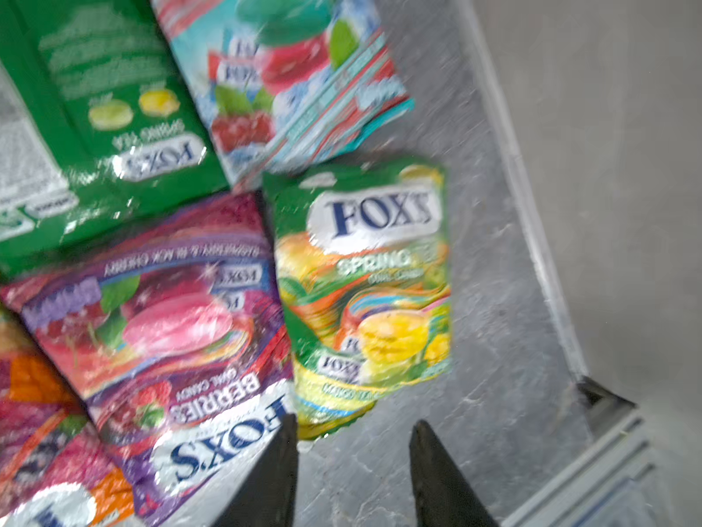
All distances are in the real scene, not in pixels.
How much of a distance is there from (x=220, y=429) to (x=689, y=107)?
343 mm

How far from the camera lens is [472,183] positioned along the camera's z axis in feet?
0.781

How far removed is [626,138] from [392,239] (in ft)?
0.625

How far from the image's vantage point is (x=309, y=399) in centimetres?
18.6

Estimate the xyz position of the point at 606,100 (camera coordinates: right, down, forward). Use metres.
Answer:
(0.188, -0.112, 0.213)

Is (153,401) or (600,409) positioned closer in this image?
(153,401)

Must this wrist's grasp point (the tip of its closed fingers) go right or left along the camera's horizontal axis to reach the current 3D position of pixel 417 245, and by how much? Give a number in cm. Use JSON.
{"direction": "right", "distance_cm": 4.4}

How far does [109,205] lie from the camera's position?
171mm

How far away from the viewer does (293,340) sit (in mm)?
184

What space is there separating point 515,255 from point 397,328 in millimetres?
136

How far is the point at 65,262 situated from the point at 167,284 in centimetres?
5.8

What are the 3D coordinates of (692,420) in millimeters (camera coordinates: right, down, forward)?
(308, 132, 260)

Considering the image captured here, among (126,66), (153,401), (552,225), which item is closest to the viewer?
(126,66)

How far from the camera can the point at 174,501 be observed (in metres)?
0.186

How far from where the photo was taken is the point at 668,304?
0.234m

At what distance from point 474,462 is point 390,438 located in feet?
0.287

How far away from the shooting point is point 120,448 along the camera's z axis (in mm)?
174

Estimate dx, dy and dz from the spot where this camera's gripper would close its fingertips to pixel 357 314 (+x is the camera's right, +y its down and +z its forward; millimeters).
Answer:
(3, -21, 91)

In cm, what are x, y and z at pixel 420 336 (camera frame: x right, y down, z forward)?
(4.8, 4.7, 20.2)

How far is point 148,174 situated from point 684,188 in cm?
34.2

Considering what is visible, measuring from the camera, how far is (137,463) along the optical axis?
0.582 ft

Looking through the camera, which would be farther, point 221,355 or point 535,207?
point 535,207

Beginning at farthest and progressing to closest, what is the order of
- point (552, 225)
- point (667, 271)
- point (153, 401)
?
point (552, 225)
point (667, 271)
point (153, 401)

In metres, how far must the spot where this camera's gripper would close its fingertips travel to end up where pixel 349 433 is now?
0.156

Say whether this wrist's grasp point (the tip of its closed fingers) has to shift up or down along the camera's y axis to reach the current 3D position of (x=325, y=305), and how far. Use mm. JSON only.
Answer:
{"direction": "up", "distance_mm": 27}

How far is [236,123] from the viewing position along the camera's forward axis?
17.1cm
